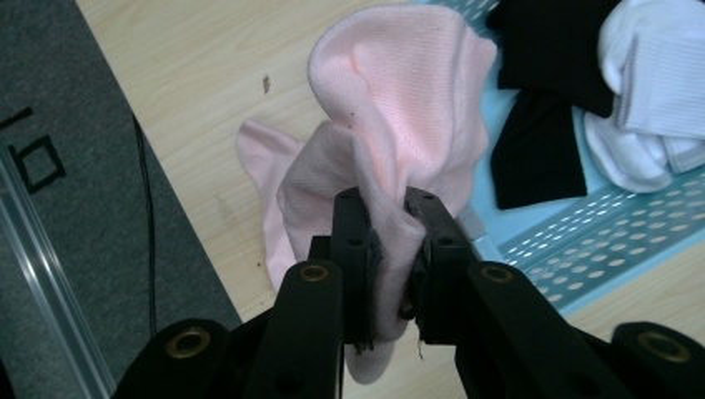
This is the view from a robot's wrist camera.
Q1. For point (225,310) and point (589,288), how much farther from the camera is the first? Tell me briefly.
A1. 70.0 centimetres behind.

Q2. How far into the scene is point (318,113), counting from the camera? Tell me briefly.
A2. Its depth is about 30.3 centimetres.

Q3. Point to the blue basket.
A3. (584,241)

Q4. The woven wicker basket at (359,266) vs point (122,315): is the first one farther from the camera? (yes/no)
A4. I can't tell, because I don't see any woven wicker basket.

